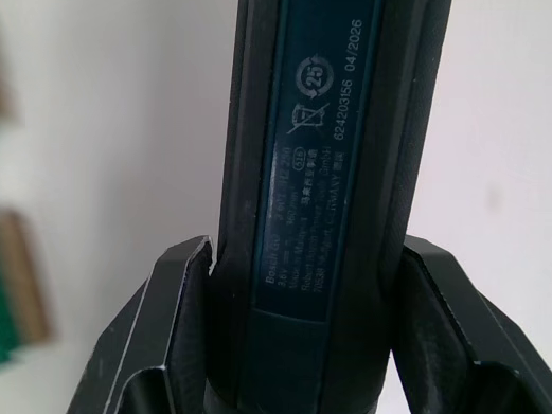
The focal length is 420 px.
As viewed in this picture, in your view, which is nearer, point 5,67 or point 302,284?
point 302,284

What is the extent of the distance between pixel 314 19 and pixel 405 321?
0.055 meters

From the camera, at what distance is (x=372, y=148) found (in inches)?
2.62

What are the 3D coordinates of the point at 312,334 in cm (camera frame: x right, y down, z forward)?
(0.6, 2.2, 7.2)

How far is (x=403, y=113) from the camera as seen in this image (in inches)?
2.64

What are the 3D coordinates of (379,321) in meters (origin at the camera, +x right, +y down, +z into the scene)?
(0.019, 0.021, 0.076)

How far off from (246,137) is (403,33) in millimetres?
29

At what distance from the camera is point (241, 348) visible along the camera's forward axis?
76mm

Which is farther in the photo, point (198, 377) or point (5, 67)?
point (5, 67)

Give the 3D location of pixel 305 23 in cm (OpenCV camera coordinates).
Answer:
(0.4, -2.8, 6.4)

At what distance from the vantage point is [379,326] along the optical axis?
0.076 m

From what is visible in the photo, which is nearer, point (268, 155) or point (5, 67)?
point (268, 155)

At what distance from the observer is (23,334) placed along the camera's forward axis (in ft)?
0.451

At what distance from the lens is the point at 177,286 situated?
0.070 m

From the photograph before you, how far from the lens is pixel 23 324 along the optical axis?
13.8 centimetres

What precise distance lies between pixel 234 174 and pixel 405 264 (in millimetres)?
36

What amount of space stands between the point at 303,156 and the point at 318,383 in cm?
4.1

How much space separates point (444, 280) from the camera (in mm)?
70

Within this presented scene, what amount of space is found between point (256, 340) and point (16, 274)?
10.9 cm

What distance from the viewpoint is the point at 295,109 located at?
66mm

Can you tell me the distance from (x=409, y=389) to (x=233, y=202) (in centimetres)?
4.8
